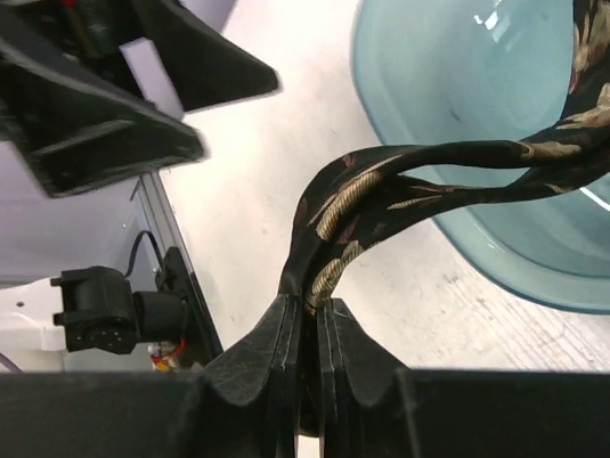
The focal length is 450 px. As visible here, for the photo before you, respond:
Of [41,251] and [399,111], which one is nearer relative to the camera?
[399,111]

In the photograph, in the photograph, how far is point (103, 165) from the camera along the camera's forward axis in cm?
21.5

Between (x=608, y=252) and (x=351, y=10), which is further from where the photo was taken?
(x=351, y=10)

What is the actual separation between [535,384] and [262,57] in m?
0.531

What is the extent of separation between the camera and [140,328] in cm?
51.4

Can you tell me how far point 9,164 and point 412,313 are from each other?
0.629 metres

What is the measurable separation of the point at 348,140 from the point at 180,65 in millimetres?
163

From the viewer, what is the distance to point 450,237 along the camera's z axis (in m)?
0.214

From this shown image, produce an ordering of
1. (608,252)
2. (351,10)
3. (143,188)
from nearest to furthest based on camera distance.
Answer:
(608,252), (351,10), (143,188)

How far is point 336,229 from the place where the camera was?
12.6 centimetres

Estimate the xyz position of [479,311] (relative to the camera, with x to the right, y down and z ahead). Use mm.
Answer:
(111, 52, 282)

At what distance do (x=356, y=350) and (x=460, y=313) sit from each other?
0.222 metres

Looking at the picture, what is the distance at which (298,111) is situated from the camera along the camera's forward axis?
451 mm

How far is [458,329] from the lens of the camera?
291 mm

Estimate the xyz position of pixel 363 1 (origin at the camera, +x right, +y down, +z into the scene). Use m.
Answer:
(0.037, -0.145, 0.283)

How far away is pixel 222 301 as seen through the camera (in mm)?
519

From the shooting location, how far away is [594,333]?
0.231 m

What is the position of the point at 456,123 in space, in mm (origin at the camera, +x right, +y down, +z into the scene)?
(106, -74, 311)

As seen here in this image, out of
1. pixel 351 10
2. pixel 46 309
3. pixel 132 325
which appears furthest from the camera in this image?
pixel 132 325

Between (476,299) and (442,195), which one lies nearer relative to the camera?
(442,195)

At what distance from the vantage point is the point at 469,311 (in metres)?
0.287

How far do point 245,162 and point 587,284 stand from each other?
15.79 inches

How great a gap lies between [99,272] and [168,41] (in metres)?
0.312
